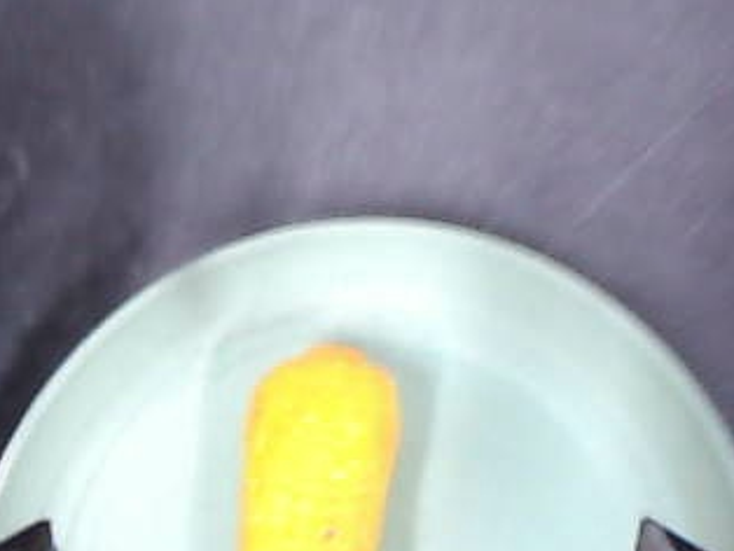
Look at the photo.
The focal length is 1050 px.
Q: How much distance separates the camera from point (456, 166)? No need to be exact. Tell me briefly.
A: 0.32 meters or so.
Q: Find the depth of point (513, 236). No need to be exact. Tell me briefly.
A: Approximately 0.31 meters.
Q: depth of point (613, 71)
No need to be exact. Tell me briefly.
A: Roughly 0.33 meters from the viewpoint.
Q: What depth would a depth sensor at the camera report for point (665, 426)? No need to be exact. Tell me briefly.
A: I'd estimate 0.27 meters.
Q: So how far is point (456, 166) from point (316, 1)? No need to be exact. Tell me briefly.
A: About 0.07 meters.
